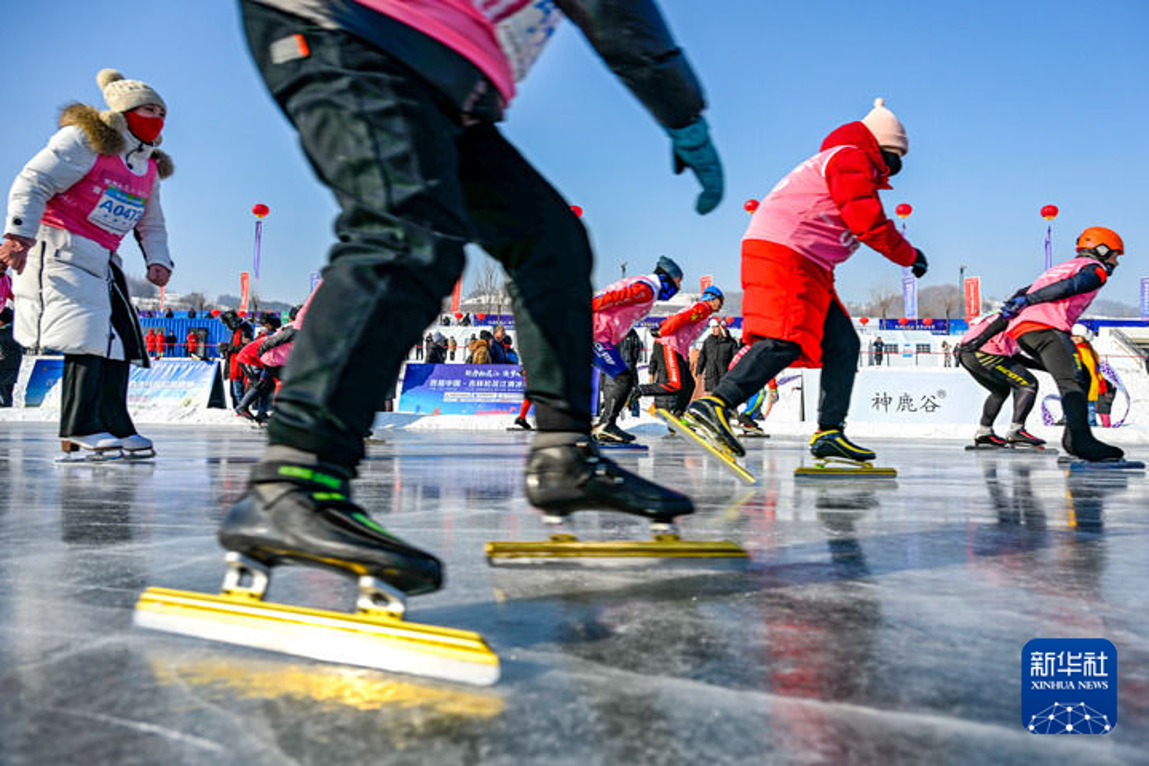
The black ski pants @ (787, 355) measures 0.33 m across.
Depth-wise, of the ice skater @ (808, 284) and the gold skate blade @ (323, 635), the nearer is the gold skate blade.
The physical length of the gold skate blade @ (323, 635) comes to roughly 0.47 m.
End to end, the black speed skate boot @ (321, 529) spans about 0.30 m.
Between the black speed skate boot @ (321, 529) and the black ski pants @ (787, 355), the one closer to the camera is the black speed skate boot.
